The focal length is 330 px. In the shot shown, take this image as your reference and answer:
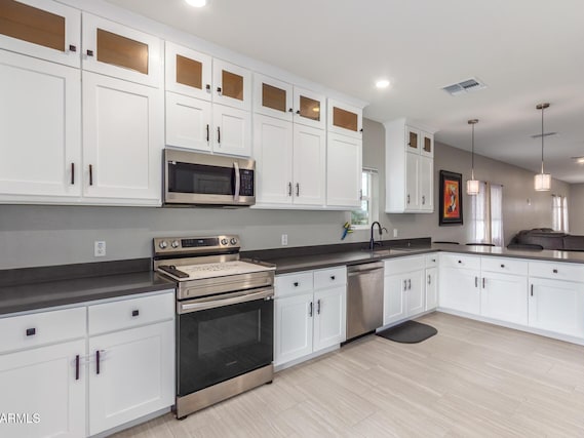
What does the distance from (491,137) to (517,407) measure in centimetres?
461

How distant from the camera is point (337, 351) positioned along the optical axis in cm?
321

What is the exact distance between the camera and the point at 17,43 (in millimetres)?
1878

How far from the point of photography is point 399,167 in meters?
4.53

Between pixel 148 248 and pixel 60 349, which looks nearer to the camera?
pixel 60 349

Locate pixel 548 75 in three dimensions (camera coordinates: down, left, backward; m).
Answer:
(-1.37, -2.45, -3.09)

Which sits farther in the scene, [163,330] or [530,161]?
[530,161]

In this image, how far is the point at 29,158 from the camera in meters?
1.92

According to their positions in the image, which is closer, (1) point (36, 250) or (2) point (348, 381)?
(1) point (36, 250)

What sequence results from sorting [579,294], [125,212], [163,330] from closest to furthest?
1. [163,330]
2. [125,212]
3. [579,294]

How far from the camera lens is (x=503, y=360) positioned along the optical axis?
9.89 feet

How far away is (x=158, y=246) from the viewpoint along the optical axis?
257cm

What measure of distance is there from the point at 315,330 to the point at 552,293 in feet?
8.74

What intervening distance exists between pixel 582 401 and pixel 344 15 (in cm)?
324

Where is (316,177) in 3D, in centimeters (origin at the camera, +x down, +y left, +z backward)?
(-43, -26, -340)

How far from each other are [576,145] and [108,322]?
7763 mm

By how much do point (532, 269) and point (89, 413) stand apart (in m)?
4.27

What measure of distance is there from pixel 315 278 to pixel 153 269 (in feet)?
4.47

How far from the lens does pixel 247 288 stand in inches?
94.9

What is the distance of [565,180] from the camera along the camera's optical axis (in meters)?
11.2

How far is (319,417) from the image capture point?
2178mm

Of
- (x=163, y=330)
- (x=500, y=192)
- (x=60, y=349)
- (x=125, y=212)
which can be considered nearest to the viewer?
(x=60, y=349)

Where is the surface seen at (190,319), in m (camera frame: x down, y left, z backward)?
(0.66, 0.66, -2.14)
